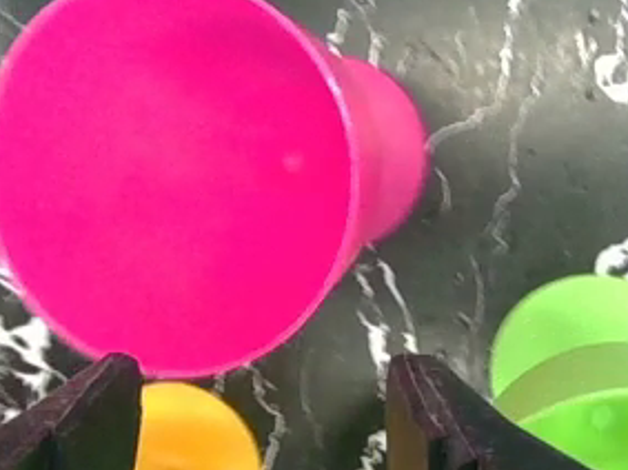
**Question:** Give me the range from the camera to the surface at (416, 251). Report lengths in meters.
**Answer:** 0.333 m

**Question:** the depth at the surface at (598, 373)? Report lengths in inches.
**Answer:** 7.2 in

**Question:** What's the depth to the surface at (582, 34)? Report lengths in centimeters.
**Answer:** 31.1 cm

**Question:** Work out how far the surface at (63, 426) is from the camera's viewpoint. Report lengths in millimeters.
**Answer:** 101 mm

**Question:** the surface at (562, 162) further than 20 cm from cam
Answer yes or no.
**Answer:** yes

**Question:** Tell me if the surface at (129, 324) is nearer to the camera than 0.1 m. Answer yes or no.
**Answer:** no

